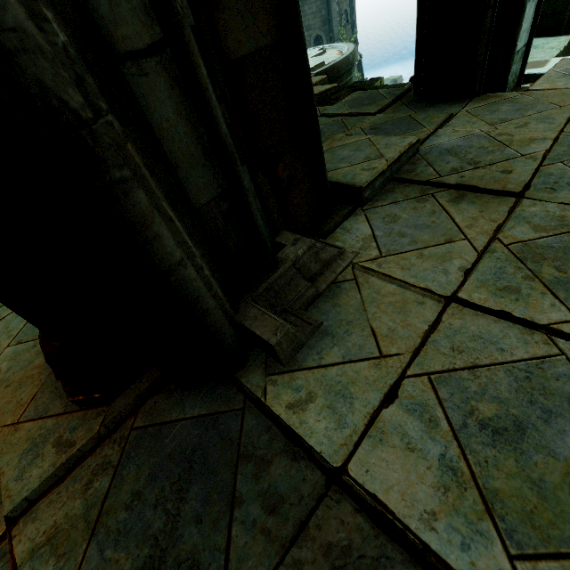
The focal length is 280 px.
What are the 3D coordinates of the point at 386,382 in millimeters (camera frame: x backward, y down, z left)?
(-1133, 388, -405)

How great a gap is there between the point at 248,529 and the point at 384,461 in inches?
20.1

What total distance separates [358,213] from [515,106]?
1901mm

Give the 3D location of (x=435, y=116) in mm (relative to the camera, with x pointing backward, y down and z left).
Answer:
(-2645, -1566, -1401)

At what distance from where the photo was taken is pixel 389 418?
103 cm

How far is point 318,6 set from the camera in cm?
2339

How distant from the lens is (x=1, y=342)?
2104 millimetres

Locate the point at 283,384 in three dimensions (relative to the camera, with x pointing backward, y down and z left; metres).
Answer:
(-1.24, 0.43, 0.01)

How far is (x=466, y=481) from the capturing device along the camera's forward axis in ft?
2.81

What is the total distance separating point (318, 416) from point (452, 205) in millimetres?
1511

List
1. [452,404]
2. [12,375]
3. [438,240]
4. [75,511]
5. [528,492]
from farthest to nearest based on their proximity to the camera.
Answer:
[12,375] → [438,240] → [75,511] → [452,404] → [528,492]

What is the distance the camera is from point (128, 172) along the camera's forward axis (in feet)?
2.47

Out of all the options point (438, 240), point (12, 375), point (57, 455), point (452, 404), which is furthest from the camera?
point (12, 375)

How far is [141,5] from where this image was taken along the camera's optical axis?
783mm

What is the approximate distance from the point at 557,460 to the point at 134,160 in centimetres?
149

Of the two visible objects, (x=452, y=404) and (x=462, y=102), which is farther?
(x=462, y=102)

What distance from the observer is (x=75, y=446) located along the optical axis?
1297 millimetres

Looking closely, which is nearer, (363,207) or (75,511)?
(75,511)

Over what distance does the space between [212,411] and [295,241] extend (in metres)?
0.97

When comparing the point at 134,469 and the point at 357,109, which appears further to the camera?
the point at 357,109

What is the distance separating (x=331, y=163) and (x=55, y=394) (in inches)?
93.5

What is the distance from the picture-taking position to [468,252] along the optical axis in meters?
1.47

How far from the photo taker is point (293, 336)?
1256mm
